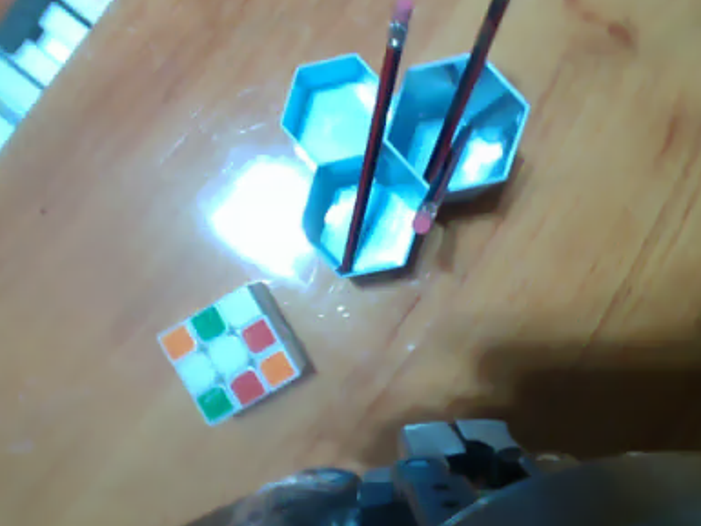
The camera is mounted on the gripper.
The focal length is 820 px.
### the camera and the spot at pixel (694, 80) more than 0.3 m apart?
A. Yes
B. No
A

